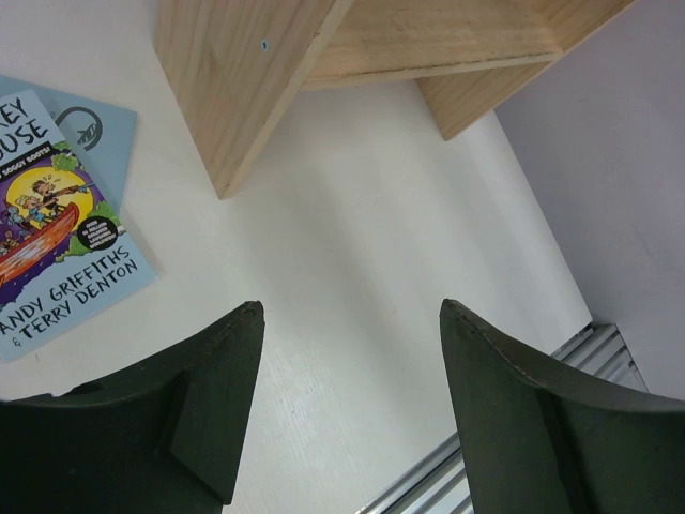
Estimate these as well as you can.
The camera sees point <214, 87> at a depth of 15 inches.
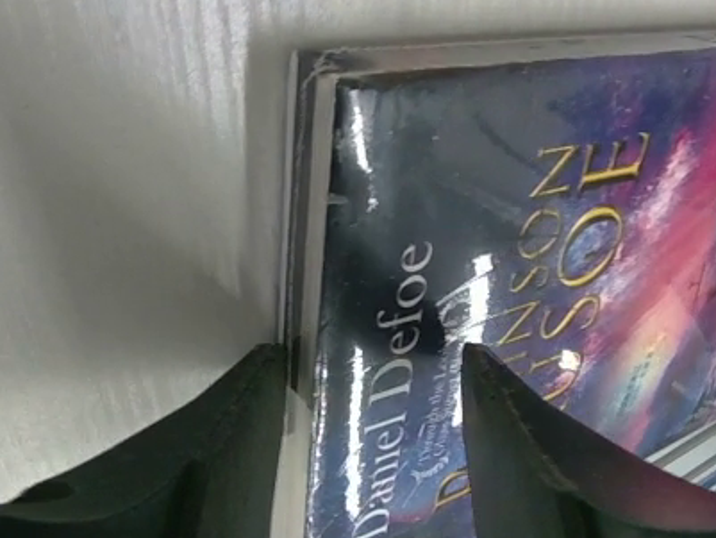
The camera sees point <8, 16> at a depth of 4 inches.
